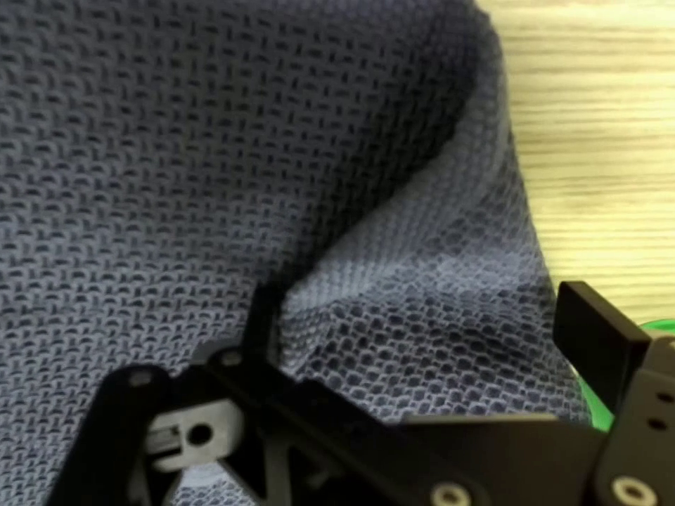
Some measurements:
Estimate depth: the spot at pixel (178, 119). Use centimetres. Approximately 12.5 centimetres
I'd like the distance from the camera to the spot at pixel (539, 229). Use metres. Approximately 0.166 metres
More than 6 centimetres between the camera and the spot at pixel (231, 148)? Yes
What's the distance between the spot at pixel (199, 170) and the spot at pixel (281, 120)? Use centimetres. Approximately 2.5 centimetres
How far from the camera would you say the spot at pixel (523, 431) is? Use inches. Approximately 3.5 inches
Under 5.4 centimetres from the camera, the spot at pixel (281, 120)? No
